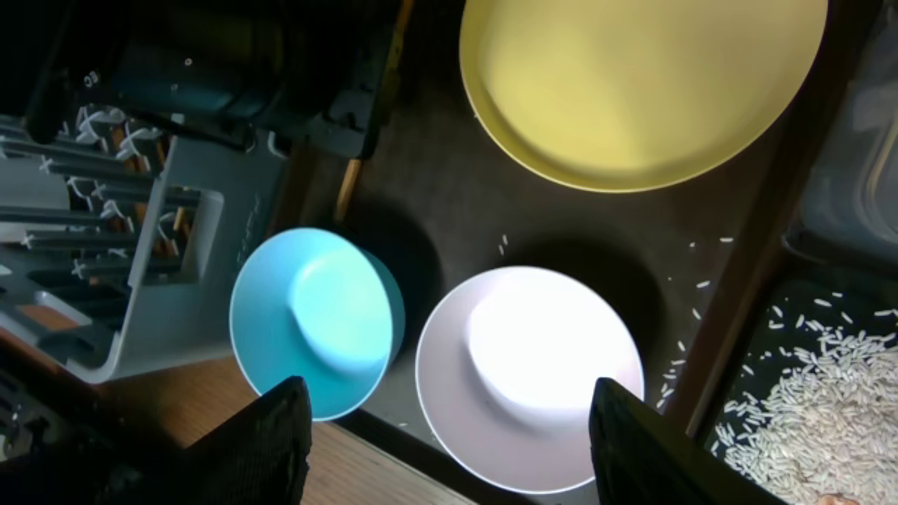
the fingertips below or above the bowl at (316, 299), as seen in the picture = below
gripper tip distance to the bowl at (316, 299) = 25 centimeters
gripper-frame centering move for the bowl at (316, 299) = 9 centimeters left, then 10 centimeters down
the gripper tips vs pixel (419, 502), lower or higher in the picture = higher
